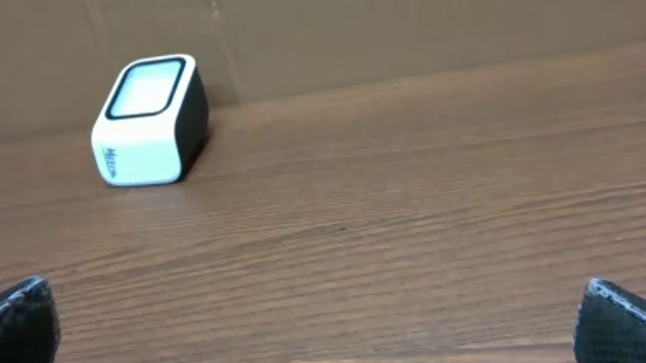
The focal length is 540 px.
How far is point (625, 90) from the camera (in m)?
0.500
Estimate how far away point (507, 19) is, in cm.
58.9
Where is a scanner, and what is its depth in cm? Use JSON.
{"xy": [149, 121], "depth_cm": 50.4}
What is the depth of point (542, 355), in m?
0.278
